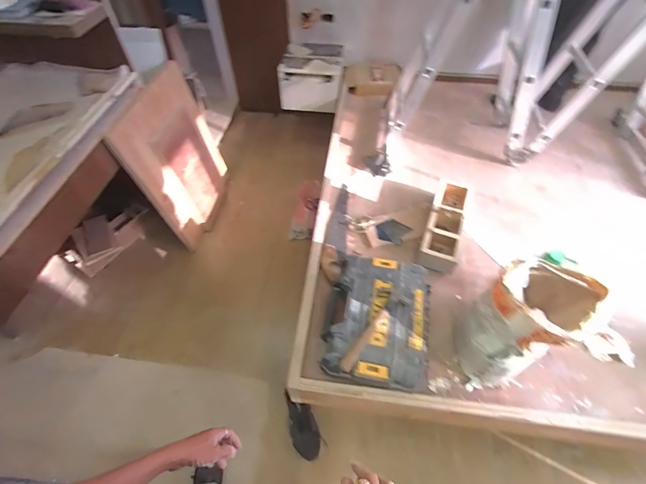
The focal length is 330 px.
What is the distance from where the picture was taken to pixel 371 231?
141.8cm

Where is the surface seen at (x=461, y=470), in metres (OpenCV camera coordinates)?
(0.505, 0.832, 1.216)

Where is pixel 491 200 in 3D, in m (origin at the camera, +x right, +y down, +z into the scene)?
(0.754, -0.186, 1.495)

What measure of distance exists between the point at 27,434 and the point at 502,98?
103.40 inches

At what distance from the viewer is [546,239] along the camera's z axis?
4.873 ft

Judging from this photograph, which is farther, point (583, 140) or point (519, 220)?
point (583, 140)

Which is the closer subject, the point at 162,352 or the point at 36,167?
the point at 36,167

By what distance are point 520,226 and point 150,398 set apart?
1789mm

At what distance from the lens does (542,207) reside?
1.541m

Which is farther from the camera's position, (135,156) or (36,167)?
(135,156)

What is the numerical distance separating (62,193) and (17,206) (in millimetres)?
180

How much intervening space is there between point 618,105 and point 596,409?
5.596ft

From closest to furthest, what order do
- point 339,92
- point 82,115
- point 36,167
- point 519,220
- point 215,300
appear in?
point 36,167 < point 82,115 < point 519,220 < point 215,300 < point 339,92

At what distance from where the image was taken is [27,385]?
4.662 feet

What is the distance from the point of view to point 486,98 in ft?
6.357

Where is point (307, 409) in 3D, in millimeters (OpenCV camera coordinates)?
(-58, 643, 1278)

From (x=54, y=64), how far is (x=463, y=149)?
1.920 metres

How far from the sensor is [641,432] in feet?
3.045

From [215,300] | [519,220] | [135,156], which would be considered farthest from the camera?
[215,300]

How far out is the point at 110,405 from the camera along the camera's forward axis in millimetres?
1418

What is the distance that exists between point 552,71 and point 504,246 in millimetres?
841

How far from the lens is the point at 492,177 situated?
1.654m

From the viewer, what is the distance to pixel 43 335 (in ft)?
5.025
